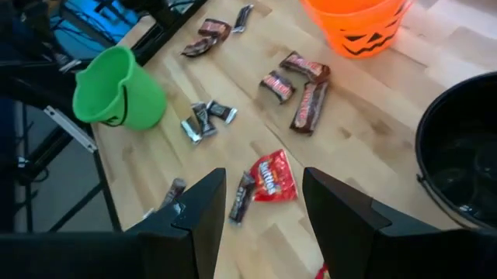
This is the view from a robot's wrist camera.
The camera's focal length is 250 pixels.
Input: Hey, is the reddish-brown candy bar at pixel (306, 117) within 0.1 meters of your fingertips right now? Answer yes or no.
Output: no
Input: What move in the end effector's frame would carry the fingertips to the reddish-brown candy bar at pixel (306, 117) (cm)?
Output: right by 8.2, down by 5.4, forward by 29.4
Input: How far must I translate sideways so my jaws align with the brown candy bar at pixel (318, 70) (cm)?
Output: right by 10.5
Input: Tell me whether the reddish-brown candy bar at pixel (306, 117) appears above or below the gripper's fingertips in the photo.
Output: above
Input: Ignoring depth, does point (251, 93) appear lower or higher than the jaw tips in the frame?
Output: higher
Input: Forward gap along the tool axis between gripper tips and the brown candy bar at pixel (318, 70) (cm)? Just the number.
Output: 33.3
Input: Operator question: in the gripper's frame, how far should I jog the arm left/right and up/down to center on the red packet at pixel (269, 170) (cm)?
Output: right by 2.4, down by 13.4
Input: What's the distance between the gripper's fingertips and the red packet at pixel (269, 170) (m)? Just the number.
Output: 0.297
